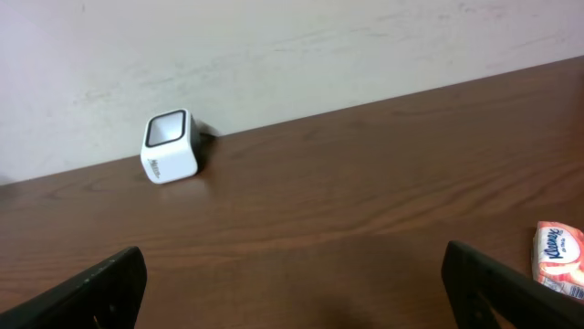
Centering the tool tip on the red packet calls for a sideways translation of 8.2 inches right.
